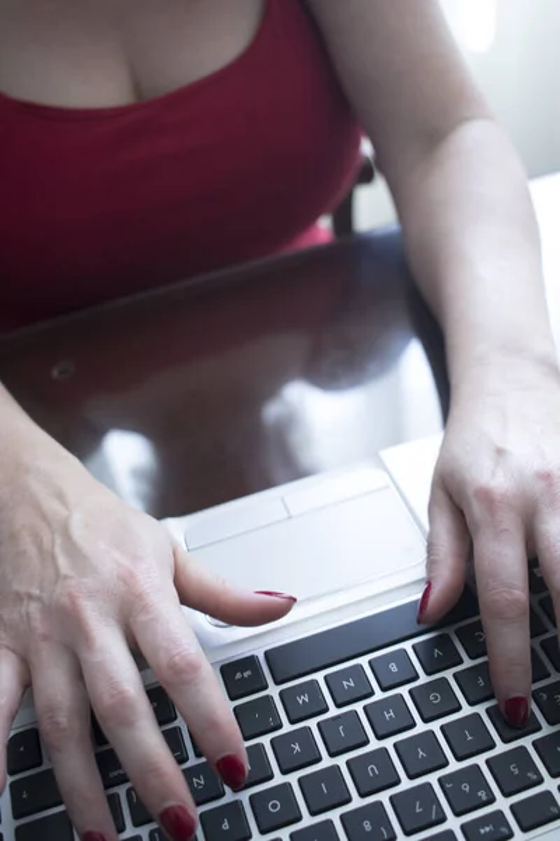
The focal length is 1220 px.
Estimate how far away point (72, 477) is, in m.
0.518
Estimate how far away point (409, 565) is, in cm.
49.7
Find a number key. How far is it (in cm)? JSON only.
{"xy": [514, 771], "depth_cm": 42.9}
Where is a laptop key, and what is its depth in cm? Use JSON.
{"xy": [357, 638], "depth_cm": 47.0}
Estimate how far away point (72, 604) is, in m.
0.469
